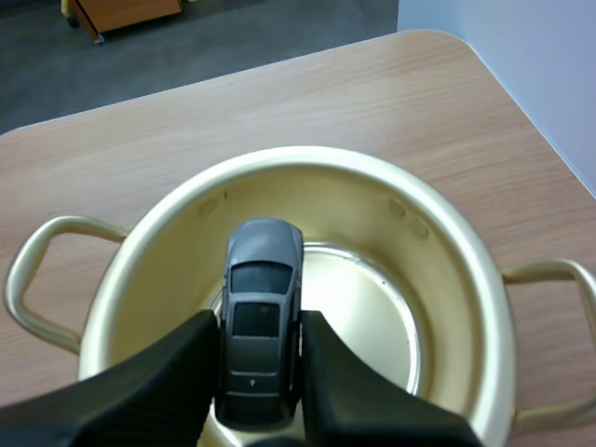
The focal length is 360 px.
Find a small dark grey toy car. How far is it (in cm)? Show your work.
Pixel: (260, 317)
Edges: (221, 323), (299, 325)
Size in pixels = sqrt((299 - 221)**2 + (325 - 323)**2) = 78 px
Physical size ~ 2.3 cm
Depth = focal length * physical size / size in pixels = 360 * 2.3 / 78 = 10.6 cm
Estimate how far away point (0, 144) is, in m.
0.324
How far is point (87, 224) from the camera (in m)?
0.259
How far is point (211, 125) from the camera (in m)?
0.301
